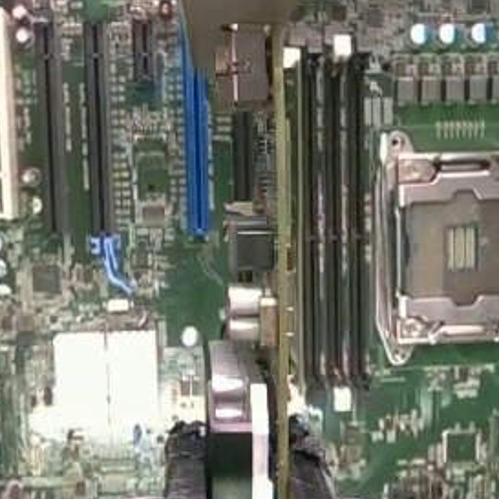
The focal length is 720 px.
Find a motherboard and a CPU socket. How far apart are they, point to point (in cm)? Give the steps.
Motherboard: at (470, 68), depth ≈ 31.0 cm
CPU socket: at (457, 214), depth ≈ 31.3 cm
Difference across the image ≈ 6.3 cm
Depth difference = 31.3 - 31.0 = 0.3 cm
Distance = sqrt(difference across the image^2 + depth difference^2) = sqrt(6.3^2 + 0.3^2) = 6.3 cm
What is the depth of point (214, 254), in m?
0.313
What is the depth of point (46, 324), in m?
0.313
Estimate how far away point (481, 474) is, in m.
0.328
